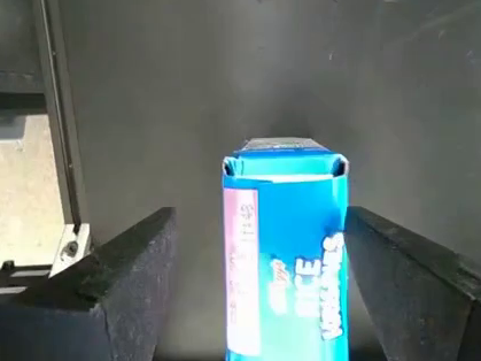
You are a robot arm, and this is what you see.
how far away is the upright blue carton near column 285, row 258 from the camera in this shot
Around 114 millimetres.
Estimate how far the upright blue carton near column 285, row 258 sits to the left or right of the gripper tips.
I'd say 5 millimetres right.
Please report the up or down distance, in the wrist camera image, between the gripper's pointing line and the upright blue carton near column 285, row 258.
11 millimetres down.
